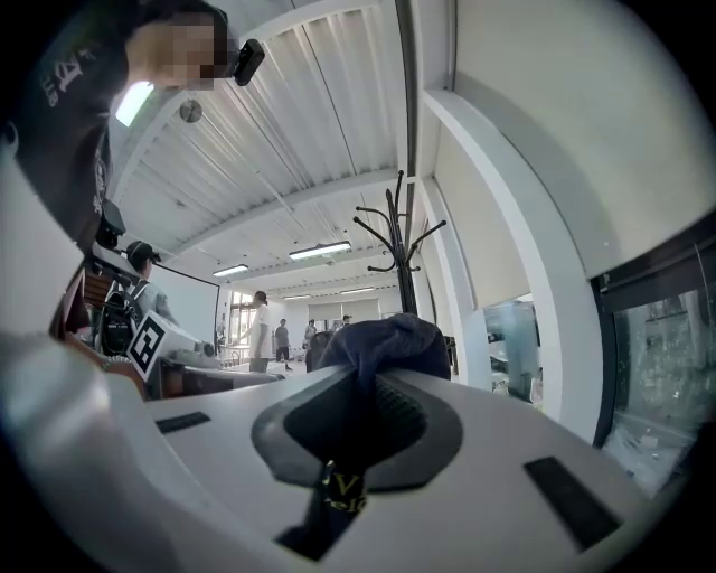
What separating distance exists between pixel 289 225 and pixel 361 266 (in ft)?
6.264

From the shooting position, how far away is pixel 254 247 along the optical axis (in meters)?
3.242

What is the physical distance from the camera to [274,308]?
13.637 ft

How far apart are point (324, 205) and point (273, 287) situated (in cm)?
290.9

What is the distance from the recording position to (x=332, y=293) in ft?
13.750

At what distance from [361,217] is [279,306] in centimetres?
318.6

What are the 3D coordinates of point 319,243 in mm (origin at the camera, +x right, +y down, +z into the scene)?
(-835, -813, 3398)

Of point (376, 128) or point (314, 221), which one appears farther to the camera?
point (314, 221)

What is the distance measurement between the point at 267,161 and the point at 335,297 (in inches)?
129.75

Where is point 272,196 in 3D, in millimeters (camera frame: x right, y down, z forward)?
(-1227, -1213, 2076)

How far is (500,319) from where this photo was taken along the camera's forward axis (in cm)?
121.9

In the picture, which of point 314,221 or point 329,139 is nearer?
point 329,139

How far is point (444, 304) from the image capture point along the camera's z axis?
2.202 metres

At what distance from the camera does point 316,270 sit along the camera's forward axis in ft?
13.328

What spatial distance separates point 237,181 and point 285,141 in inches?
34.83

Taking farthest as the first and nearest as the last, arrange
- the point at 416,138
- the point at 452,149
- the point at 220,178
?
1. the point at 220,178
2. the point at 416,138
3. the point at 452,149

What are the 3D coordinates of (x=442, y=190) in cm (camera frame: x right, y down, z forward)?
(80.4, -89.5, 143.6)

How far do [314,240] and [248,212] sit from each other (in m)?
1.340

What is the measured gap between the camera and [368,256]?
12.168ft

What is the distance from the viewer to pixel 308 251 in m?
2.942

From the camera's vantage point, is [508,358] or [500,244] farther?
[508,358]

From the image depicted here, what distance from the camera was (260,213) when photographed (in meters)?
2.145

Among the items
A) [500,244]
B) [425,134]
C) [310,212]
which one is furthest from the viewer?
[310,212]
